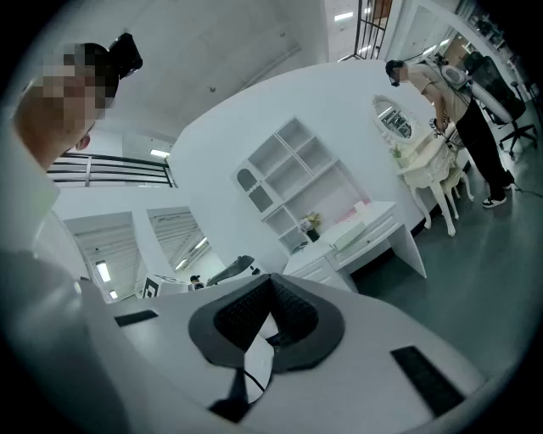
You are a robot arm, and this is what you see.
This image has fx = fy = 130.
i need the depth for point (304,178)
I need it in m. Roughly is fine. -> 1.39
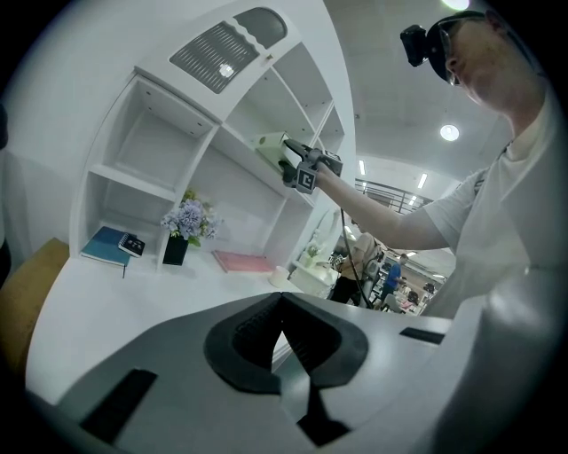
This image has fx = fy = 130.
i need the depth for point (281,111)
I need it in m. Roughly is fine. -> 0.53
